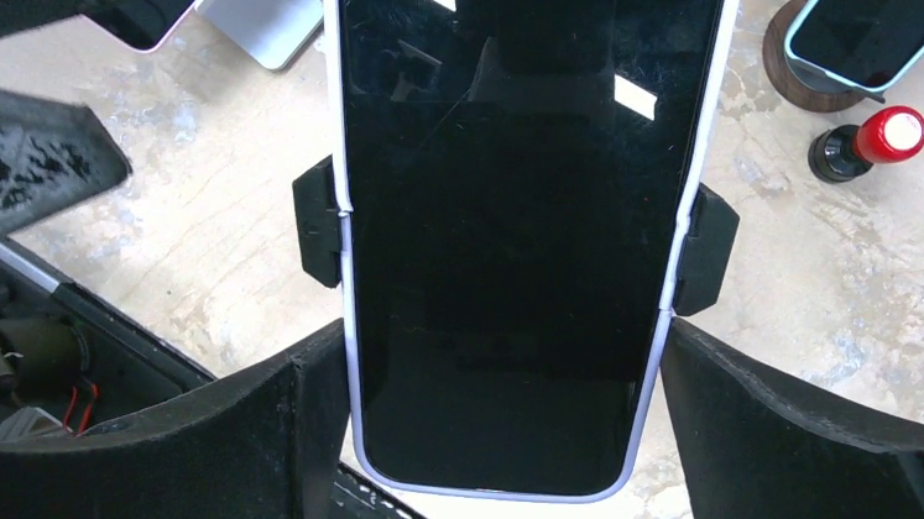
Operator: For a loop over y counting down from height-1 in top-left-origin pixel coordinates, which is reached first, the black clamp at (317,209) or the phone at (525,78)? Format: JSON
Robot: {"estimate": "the black clamp"}
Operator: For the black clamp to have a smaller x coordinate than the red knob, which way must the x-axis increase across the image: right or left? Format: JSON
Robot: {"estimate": "right"}
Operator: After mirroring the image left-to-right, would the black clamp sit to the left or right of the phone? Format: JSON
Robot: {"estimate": "right"}
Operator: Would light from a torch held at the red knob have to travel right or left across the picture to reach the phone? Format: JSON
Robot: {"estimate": "left"}
